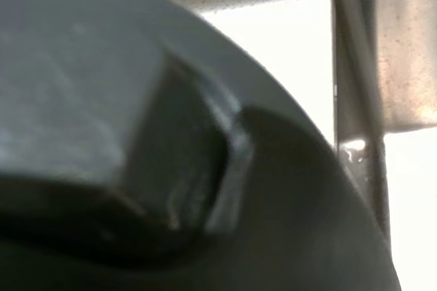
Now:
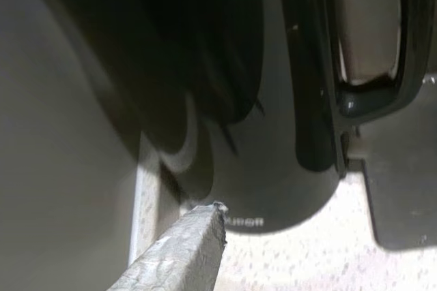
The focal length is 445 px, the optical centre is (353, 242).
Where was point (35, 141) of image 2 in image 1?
out of view
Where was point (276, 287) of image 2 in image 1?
out of view
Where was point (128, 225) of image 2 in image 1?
out of view
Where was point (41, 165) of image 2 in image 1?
out of view
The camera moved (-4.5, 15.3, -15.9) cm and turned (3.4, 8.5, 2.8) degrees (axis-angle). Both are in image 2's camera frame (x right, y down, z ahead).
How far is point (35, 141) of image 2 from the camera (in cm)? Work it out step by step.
Match in image 1: out of view, so can't triangulate
Depth ≈ 21.5 cm
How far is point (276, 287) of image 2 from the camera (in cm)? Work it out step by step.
Match in image 1: out of view, so can't triangulate
Depth ≈ 33.1 cm
